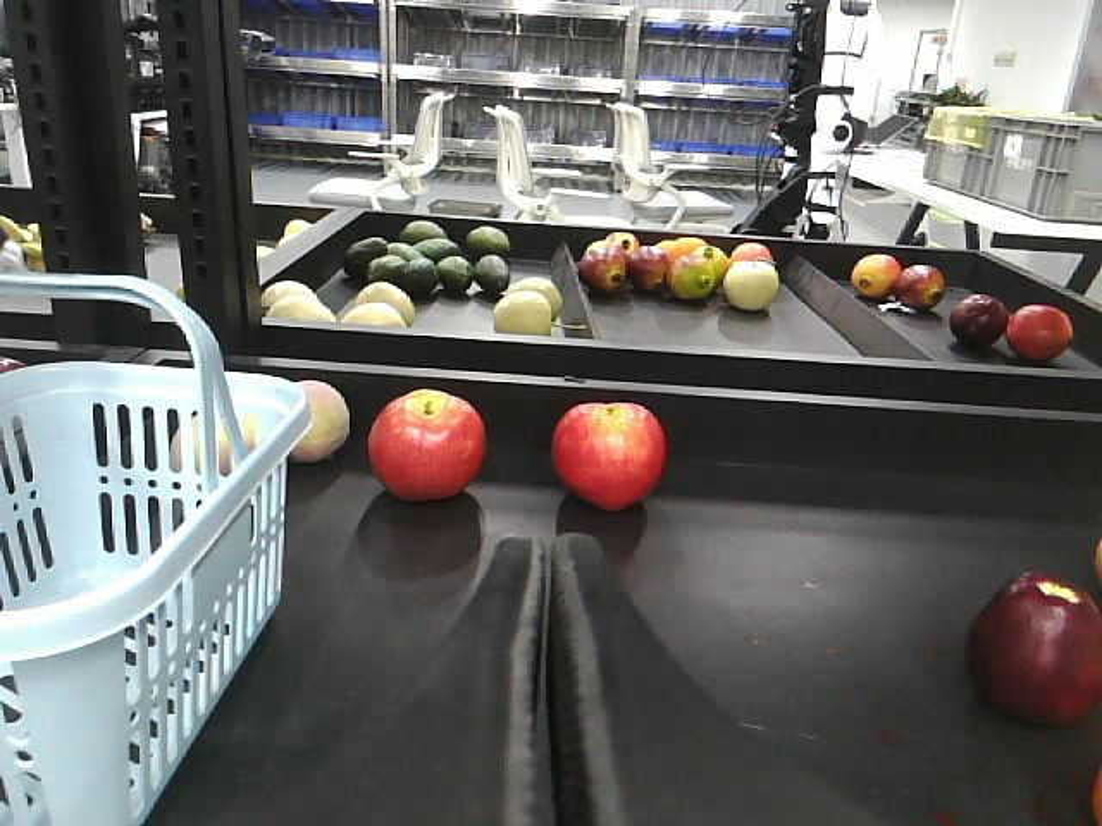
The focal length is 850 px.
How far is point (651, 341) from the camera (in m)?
1.18
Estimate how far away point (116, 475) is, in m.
0.58
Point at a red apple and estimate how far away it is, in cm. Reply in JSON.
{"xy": [426, 439], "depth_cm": 68.9}
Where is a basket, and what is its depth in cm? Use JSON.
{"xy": [112, 730], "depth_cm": 36.3}
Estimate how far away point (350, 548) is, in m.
0.66
